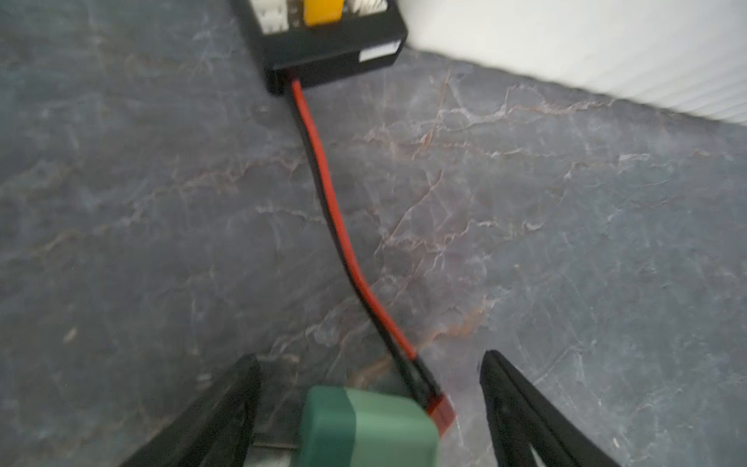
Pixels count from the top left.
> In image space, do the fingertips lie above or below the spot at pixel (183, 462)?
Above
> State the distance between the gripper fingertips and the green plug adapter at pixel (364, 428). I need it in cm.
Approximately 1.5 cm
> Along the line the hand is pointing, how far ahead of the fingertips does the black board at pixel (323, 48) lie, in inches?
Approximately 2.6 in
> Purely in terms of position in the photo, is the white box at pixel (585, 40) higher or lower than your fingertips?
Higher
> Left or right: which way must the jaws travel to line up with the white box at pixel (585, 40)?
Right
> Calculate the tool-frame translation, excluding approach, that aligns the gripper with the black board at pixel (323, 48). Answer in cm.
Left: 1.9 cm and up: 10.1 cm
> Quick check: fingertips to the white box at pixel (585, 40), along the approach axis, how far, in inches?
Approximately 3.4 in
